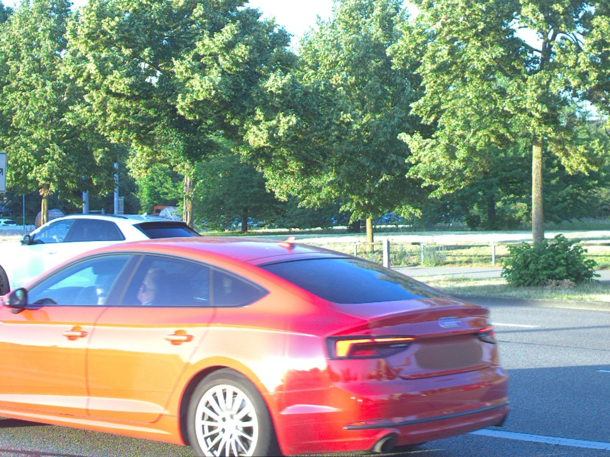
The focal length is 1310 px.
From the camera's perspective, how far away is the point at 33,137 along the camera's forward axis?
4460 centimetres

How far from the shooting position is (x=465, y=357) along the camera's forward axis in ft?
22.8

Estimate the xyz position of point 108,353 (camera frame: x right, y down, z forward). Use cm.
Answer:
(-121, 77, 805)

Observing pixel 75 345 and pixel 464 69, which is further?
pixel 464 69

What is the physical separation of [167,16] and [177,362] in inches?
989

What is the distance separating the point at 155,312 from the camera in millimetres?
7958

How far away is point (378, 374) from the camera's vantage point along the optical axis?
22.3 ft

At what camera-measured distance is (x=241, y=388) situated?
735 centimetres

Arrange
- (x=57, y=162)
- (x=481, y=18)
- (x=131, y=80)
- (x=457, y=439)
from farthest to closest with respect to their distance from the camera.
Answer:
(x=57, y=162) → (x=131, y=80) → (x=481, y=18) → (x=457, y=439)

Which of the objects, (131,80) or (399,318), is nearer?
(399,318)

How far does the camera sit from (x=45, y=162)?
147 ft

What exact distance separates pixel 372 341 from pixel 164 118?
87.2ft

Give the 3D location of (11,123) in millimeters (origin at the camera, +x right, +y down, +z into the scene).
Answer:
(-10112, -3579, 44816)

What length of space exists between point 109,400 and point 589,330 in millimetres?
11778

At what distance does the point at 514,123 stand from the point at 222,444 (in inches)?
820

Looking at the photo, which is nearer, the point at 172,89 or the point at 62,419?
the point at 62,419

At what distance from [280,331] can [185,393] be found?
79 centimetres

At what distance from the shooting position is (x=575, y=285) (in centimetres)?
2635

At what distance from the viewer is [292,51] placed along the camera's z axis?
32970 millimetres

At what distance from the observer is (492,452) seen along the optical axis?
272 inches

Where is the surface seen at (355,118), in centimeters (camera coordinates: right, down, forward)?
(126, -275, 3283)

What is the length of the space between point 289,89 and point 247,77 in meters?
1.35

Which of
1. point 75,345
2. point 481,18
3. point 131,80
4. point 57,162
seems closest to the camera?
point 75,345
